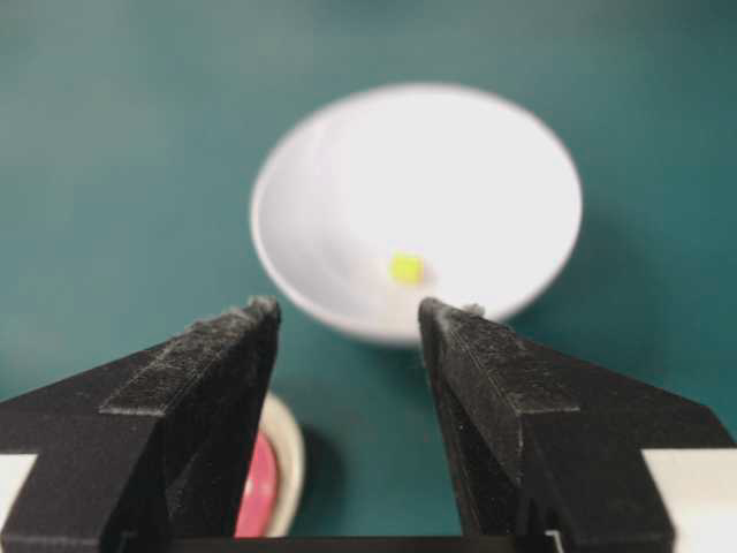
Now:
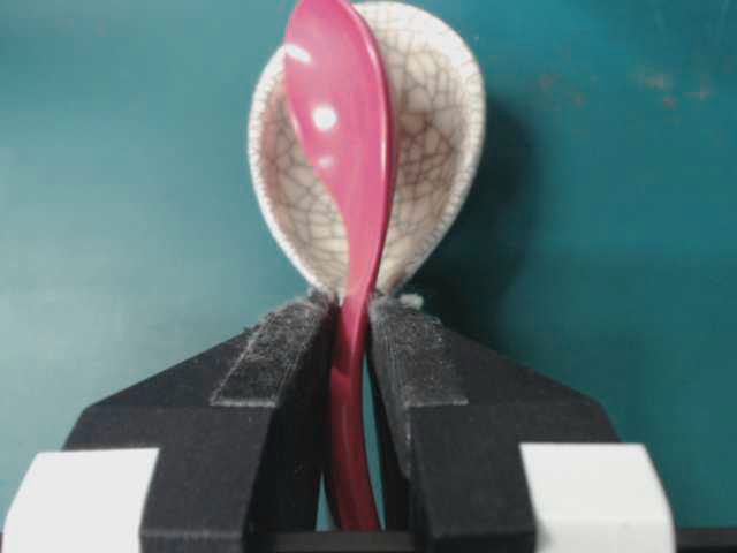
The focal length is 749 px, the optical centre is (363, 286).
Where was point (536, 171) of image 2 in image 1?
[334, 481]
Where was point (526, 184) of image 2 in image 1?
[329, 491]
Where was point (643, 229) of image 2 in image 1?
[397, 519]
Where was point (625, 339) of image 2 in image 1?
out of view
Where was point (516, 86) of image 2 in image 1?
[324, 422]
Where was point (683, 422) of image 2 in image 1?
out of view
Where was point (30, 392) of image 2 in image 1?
out of view
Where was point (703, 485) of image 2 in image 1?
out of view
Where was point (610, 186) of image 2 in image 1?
[379, 490]
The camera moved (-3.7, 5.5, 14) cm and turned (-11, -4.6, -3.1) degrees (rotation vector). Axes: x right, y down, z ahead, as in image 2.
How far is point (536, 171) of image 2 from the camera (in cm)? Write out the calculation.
Match in image 1: (334, 481)
Lens distortion: small
Corrected for the turn = (334, 481) rotated by (11, 4.6, 3.1) degrees = (388, 333)
Shift in y = 333 − 171 = 162 px
Pixels from centre = 333 − 286 = 47 px
Depth = (focal length × move down − pixels from centre × move ahead) / shift = (749 × 5.5 − 47 × 14) / 162 = (4119.5 − 658) / 162 = 3461.5 / 162 = 21.4 cm
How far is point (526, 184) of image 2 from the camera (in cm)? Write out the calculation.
Match in image 1: (329, 491)
Lens distortion: small
Corrected for the turn = (329, 491) rotated by (11, 4.6, 3.1) degrees = (383, 342)
Shift in y = 342 − 184 = 158 px
Pixels from centre = 342 − 286 = 56 px
Depth = (focal length × move down − pixels from centre × move ahead) / shift = (749 × 5.5 − 56 × 14) / 158 = (4119.5 − 784) / 158 = 3335.5 / 158 = 21.1 cm
